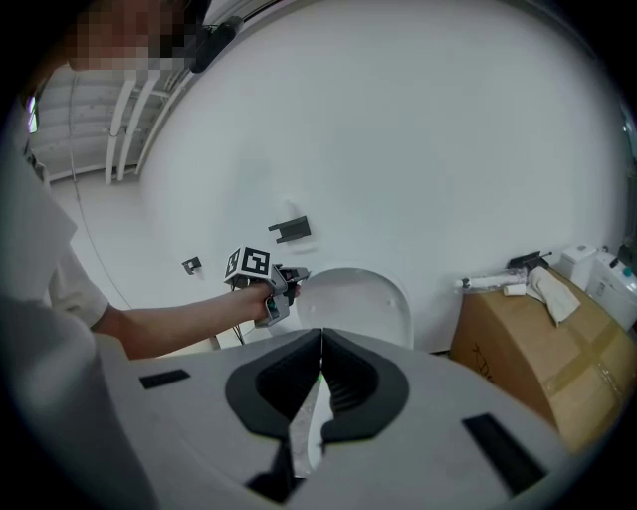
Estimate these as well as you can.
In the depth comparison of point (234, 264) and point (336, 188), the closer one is point (234, 264).
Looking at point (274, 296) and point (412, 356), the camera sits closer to point (412, 356).
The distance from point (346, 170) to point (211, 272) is 1282 millimeters.
